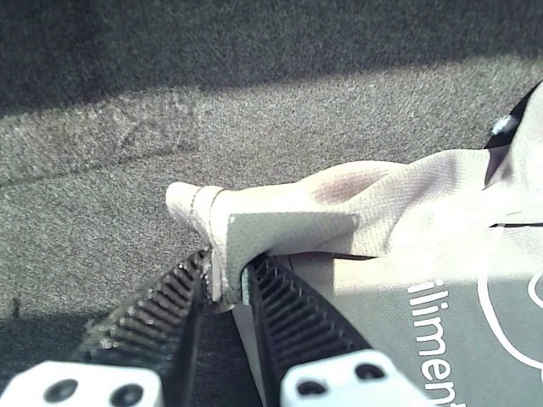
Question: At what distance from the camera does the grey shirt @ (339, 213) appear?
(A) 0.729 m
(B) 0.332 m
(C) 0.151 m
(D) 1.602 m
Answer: C

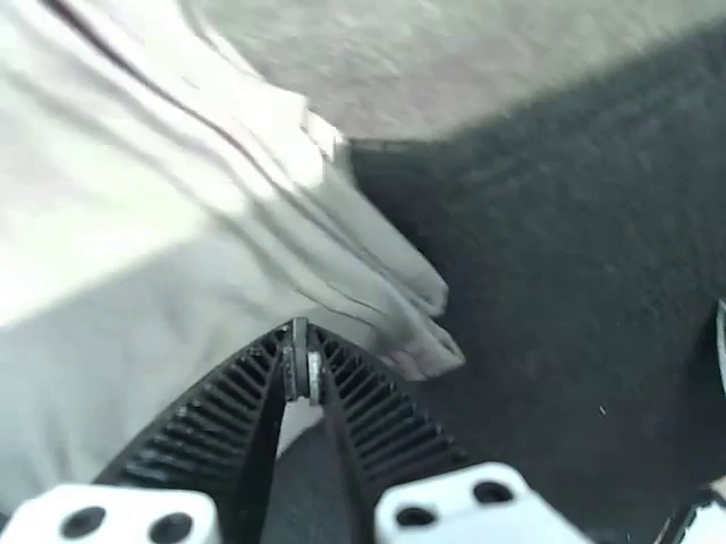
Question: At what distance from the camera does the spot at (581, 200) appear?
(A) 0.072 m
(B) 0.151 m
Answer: B

